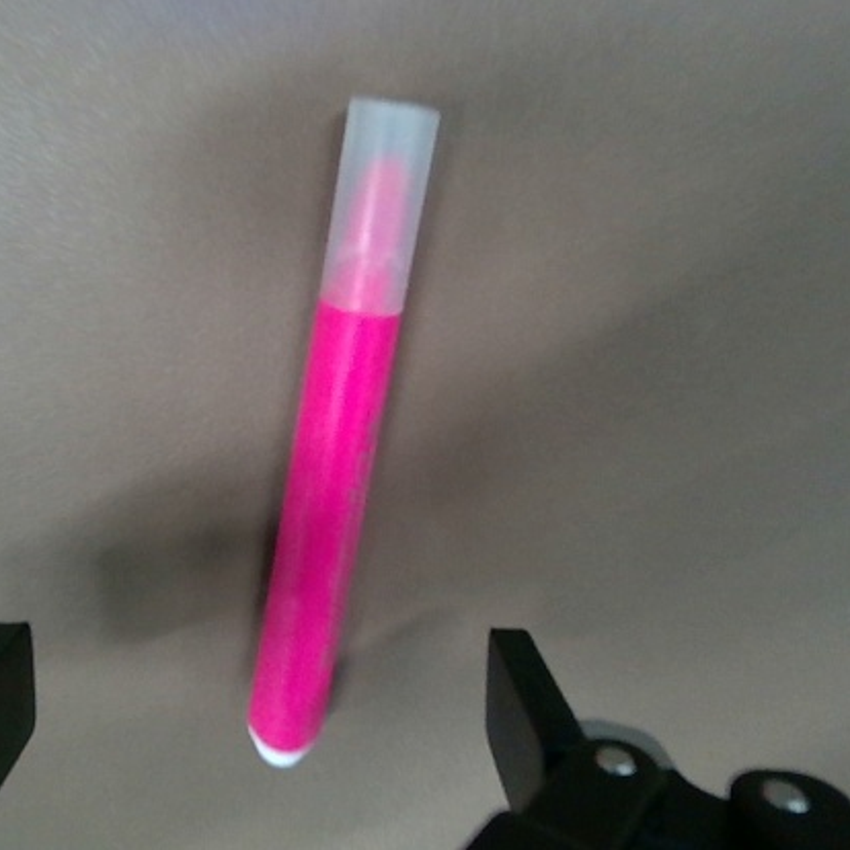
Sideways and up-down adjustment to point the claw at the magenta pen? -> right by 0.014 meters; up by 0.044 meters
Give me the range from the camera to the magenta pen. -> 0.143 meters
